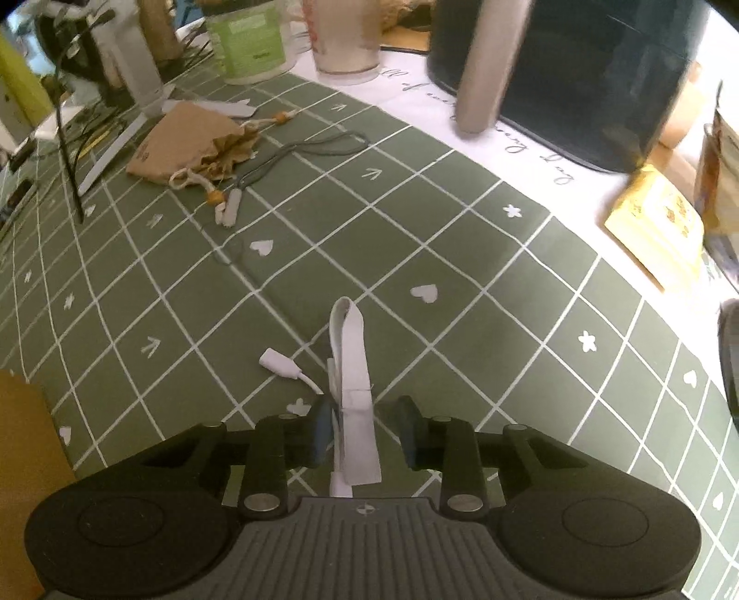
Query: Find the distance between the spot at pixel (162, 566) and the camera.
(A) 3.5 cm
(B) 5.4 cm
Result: (A)
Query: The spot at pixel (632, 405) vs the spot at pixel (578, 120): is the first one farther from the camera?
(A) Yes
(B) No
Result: (B)
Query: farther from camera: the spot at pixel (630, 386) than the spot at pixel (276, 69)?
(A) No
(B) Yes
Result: (A)
